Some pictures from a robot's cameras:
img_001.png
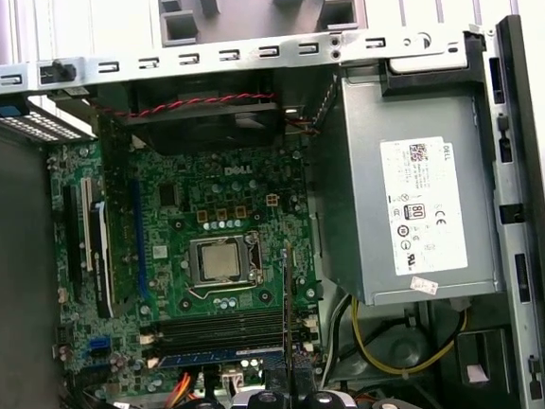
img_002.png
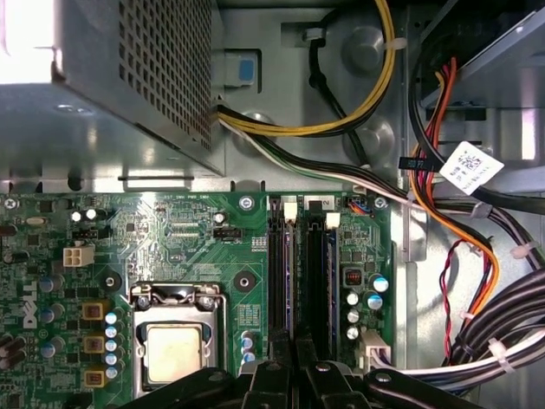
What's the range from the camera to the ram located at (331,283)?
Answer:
170 mm
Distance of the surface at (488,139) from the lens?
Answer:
193 mm
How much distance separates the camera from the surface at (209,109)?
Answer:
158 mm
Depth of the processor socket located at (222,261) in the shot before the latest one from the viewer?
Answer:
348 mm
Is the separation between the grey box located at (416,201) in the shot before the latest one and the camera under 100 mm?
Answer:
no
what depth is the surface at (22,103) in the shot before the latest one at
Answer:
224 mm
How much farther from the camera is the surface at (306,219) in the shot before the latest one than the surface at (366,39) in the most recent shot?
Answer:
163 mm
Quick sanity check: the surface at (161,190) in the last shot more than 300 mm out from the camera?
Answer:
no
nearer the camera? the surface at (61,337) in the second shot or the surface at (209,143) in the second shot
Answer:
the surface at (209,143) in the second shot
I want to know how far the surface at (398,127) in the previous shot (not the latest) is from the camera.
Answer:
223 mm
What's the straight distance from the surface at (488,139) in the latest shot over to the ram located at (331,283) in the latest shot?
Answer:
121 mm
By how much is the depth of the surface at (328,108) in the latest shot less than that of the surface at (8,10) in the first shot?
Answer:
180 mm
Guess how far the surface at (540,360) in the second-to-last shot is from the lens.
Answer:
205 mm
